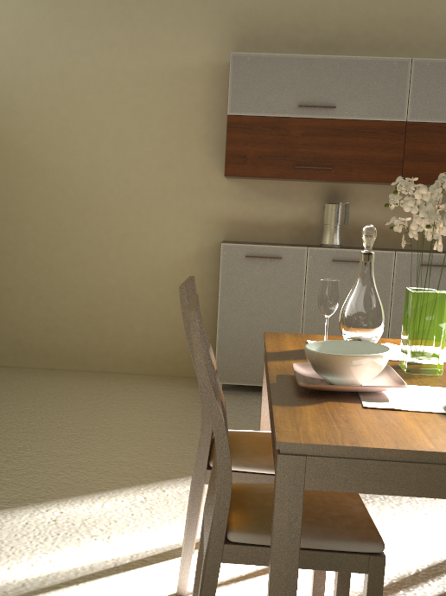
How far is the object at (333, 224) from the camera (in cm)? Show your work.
Edge pixels: (337, 203), (333, 246)
Actual size ≈ 29.8 cm
Size in pixels = √((337 - 333)² + (246 - 203)²) = 43 px
Focal length ≈ 770 px
Distance = focal length · actual size / size in pixels = 770 · 29.8 / 43 = 533.6 cm
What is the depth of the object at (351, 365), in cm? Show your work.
Edge pixels: (306, 359), (388, 359)
Actual size ≈ 22.3 cm
Size in pixels = 388 - 306 = 82 px
Distance = focal length · actual size / size in pixels = 770 · 22.3 / 82 = 209.4 cm
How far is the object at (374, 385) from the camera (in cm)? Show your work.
Edge pixels: (295, 375), (403, 380)
Actual size ≈ 29.5 cm
Size in pixels = √((403 - 295)² + (380 - 375)²) = 108 px
Distance = focal length · actual size / size in pixels = 770 · 29.5 / 108 = 210.3 cm
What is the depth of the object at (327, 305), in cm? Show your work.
Edge pixels: (329, 278), (325, 339)
Actual size ≈ 21.3 cm
Size in pixels = √((329 - 325)² + (339 - 278)²) = 61 px
Distance = focal length · actual size / size in pixels = 770 · 21.3 / 61 = 268.9 cm
